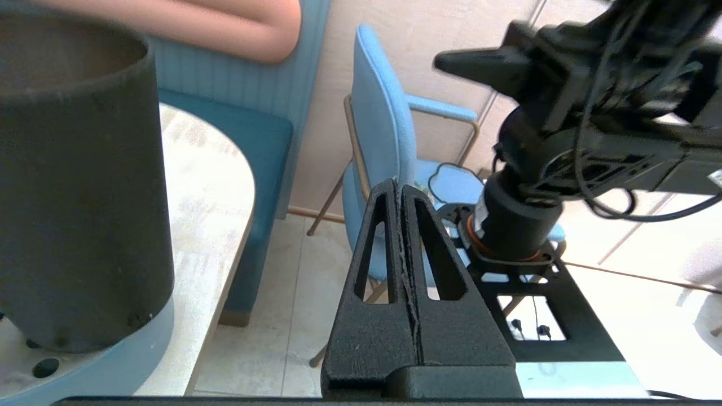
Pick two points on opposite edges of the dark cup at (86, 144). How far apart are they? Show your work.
Actual size ≈ 13.3 cm
Edges: (86, 22), (86, 352)
Size in the image = 352 − 22 = 330 px
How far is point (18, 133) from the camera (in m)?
0.09
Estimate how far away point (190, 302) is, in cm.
23.4
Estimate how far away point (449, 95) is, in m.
1.17
